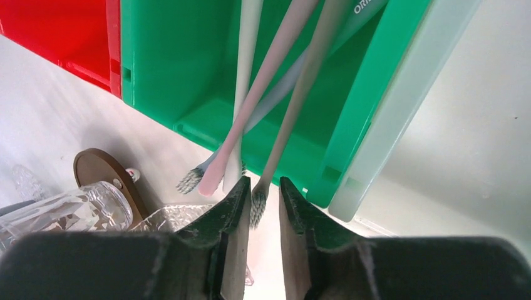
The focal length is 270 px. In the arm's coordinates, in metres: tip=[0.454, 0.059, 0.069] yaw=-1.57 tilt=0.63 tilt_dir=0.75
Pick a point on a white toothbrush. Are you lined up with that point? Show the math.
White toothbrush: pixel (244, 72)
Going straight down, the gripper lands at: (266, 179)
Error right in the image ≈ -0.019 m
Error up in the image ≈ 0.055 m
Image right, in the arm's axes = (cos(yaw), sin(yaw)) = (cos(-1.57), sin(-1.57)) = (0.001, -1.000)
Image up, in the arm's axes = (-sin(yaw), cos(yaw)) = (1.000, 0.001)
Move = error right × image right + error up × image up = -0.019 × (0.001, -1.000) + 0.055 × (1.000, 0.001) = (0.055, 0.019) m
Target = tip + move = (0.454, 0.059) + (0.055, 0.019) = (0.509, 0.078) m
Length of the move = √(0.055² + 0.019²) = 0.058 m
Lined up (within 0.02 m)? 0.058 ≥ 0.02, so no
